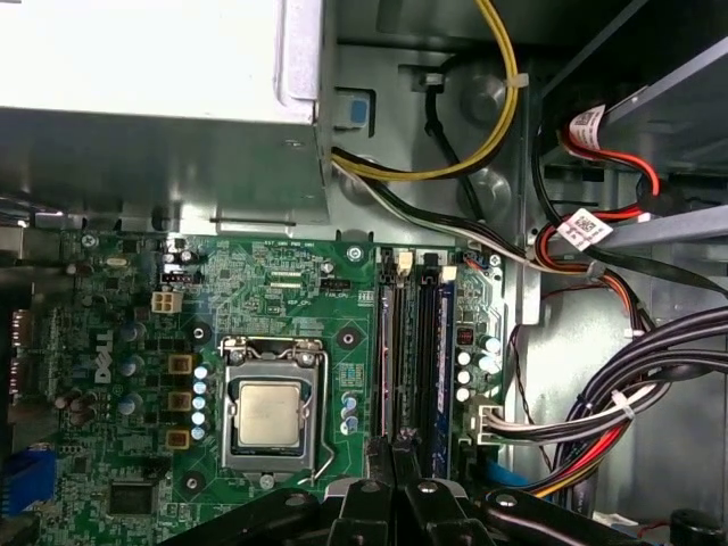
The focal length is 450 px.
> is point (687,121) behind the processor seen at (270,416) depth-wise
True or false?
False.
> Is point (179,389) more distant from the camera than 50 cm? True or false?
False.
